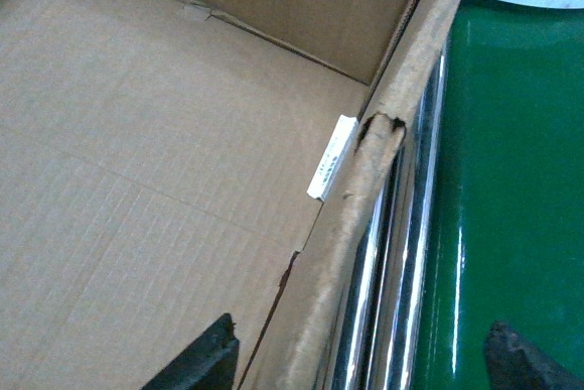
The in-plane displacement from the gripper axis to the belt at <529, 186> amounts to 6.2 inches to the right and 2.4 inches down.
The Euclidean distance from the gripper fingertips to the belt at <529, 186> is 11.4 inches.
